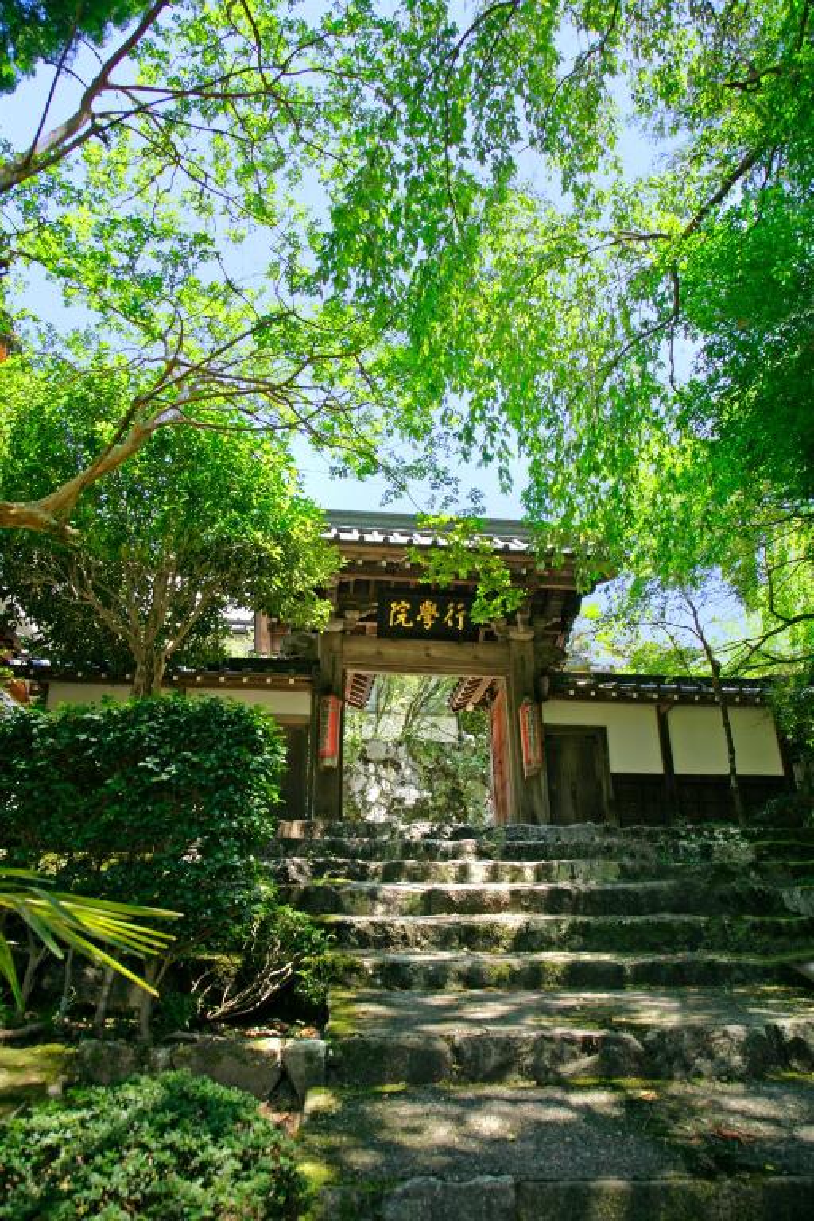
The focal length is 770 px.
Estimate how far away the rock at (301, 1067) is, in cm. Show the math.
Edge pixels: (303, 1039), (303, 1103)
Actual size ≈ 31.0 cm
Size in pixels = 1103 − 1039 = 64 px
Depth = focal length × actual size / size in pixels = 770 × 31.0 / 64 = 373.0 cm
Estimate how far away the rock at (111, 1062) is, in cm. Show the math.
Edge pixels: (74, 1061), (142, 1065)
Actual size ≈ 33.5 cm
Size in pixels = √((142 − 74)² + (1065 − 1061)²) = 68 px
Depth = focal length × actual size / size in pixels = 770 × 33.5 / 68 = 379.3 cm
